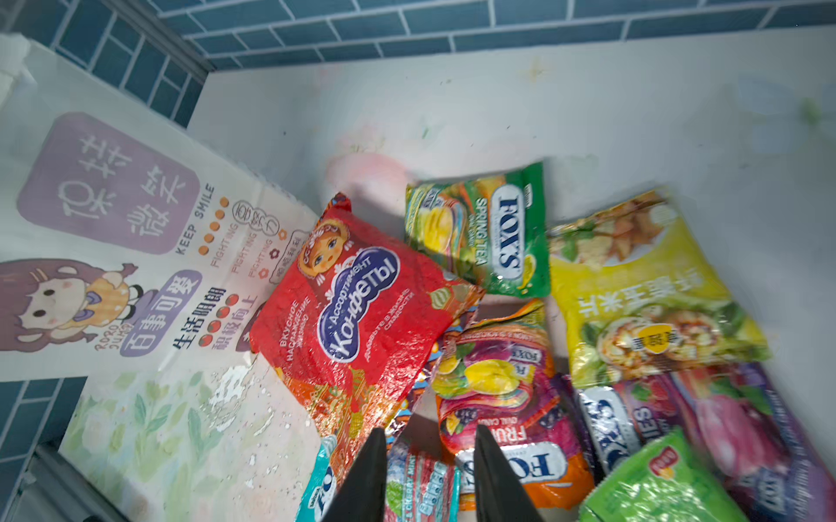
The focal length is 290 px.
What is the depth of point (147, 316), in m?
0.260
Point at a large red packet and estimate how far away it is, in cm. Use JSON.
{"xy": [358, 310], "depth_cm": 29.0}
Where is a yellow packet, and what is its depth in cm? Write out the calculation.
Location: (651, 310)
Endpoints: (632, 198), (671, 370)
Apparent size = sqrt((671 - 632)^2 + (370 - 198)^2) = 176 px
Actual size ≈ 14.8 cm
Depth = focal length * actual size / apparent size = 290 * 14.8 / 176 = 24.4 cm
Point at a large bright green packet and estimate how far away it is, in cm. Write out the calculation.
Location: (474, 223)
Endpoints: (406, 239), (545, 229)
Apparent size = sqrt((545 - 406)^2 + (239 - 229)^2) = 139 px
Actual size ≈ 14.9 cm
Depth = focal length * actual size / apparent size = 290 * 14.9 / 139 = 31.1 cm
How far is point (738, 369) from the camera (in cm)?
22.4
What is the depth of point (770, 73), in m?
0.285
